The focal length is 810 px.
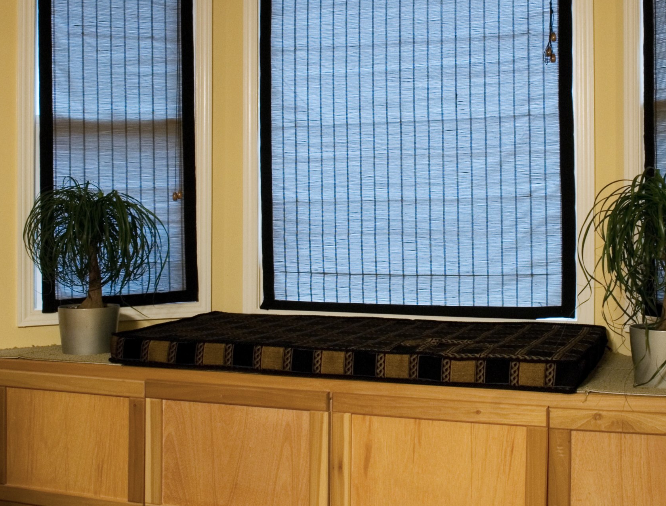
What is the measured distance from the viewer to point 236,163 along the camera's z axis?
376 cm

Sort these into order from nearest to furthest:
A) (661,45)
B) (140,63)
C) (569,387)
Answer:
(569,387)
(661,45)
(140,63)

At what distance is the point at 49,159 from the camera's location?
140 inches

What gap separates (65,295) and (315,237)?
1109 mm

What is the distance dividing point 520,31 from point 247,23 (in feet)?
4.07

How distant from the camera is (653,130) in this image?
305 cm

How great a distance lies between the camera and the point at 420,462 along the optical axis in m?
2.70

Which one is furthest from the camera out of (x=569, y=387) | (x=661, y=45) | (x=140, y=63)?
(x=140, y=63)

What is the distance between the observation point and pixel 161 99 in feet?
12.1

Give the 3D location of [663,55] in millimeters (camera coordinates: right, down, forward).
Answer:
(1249, -746, 2997)

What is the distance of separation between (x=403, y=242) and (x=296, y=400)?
1004 mm

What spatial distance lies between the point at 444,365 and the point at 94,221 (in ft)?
4.90

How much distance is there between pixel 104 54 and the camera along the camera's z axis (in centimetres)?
362

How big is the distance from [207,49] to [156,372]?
5.05 ft

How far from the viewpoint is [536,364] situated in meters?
2.56

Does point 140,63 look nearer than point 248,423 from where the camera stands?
No

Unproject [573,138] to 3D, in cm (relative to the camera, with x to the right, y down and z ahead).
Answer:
(99, -47, 329)

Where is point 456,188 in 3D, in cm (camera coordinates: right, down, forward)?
(53, -28, 348)

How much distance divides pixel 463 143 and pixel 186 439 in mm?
1639

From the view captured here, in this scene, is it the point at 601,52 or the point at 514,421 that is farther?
the point at 601,52

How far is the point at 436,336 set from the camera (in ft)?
9.99

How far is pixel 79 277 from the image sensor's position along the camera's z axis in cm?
334

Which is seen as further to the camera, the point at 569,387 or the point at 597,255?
the point at 597,255
